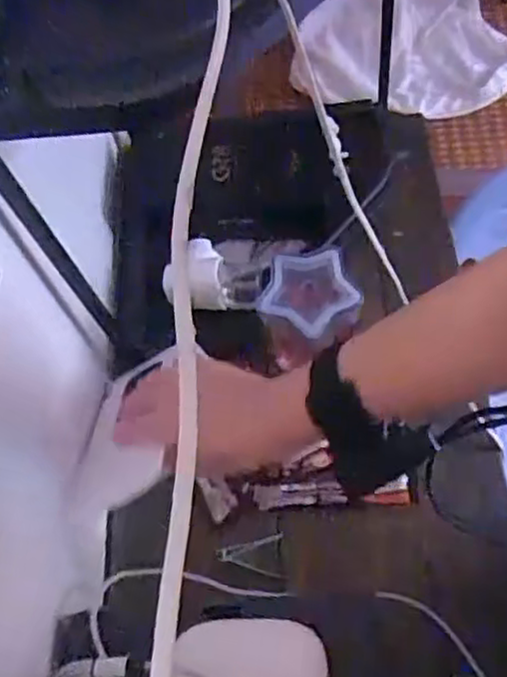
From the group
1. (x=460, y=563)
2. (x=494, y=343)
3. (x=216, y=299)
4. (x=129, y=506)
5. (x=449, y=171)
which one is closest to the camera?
(x=494, y=343)

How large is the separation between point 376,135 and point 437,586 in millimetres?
458

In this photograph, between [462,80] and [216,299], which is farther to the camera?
[462,80]

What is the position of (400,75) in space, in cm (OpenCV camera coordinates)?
(23.8, -42.4, 109.9)

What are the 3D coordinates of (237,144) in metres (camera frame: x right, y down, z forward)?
(-0.016, -0.186, 0.660)

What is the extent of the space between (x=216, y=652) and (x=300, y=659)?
0.052 metres

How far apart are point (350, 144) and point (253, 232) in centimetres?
15.0

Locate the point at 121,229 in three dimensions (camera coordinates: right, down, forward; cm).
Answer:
(-13.3, -11.1, 70.7)

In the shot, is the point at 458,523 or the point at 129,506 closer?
the point at 129,506

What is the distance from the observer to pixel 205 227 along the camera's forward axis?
0.716m

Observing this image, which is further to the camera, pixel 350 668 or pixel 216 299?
pixel 216 299

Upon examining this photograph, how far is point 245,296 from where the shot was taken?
67.1cm

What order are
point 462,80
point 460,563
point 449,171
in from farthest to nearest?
point 462,80, point 449,171, point 460,563

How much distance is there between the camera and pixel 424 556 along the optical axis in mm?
603

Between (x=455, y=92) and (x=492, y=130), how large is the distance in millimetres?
90

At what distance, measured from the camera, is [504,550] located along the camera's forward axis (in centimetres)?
60.0

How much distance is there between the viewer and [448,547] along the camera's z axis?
1.987 ft

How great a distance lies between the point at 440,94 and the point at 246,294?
632mm

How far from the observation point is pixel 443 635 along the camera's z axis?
0.570 meters

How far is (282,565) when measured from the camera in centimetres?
59.8

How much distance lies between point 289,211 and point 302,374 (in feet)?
0.893

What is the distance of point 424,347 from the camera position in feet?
1.298

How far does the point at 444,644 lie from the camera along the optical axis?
22.24 inches
